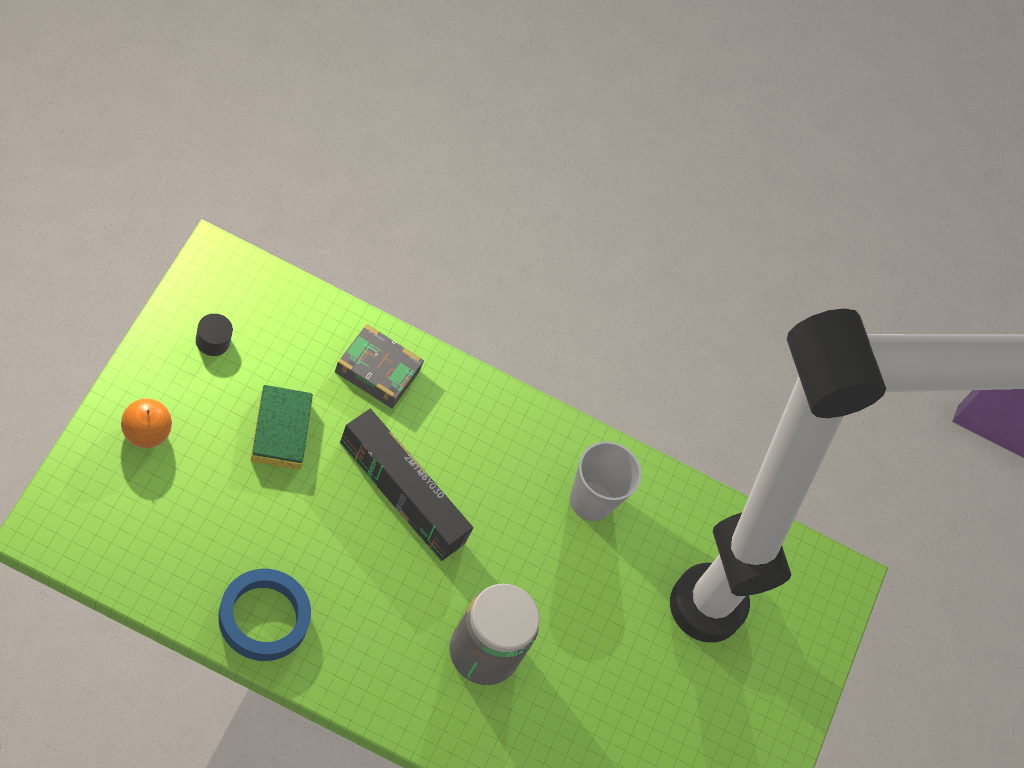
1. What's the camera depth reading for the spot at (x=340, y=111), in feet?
About 11.8 feet.
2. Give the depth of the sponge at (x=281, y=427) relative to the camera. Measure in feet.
Its depth is about 8.0 feet.
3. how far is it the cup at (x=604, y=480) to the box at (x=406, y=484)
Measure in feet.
Straight line: 0.9 feet.
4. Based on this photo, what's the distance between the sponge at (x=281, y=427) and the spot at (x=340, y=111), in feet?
Close to 4.2 feet.
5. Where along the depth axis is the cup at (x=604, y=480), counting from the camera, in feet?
The camera is 8.2 feet from the cup at (x=604, y=480).
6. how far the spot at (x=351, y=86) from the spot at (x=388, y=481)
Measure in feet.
Best guess: 4.6 feet.
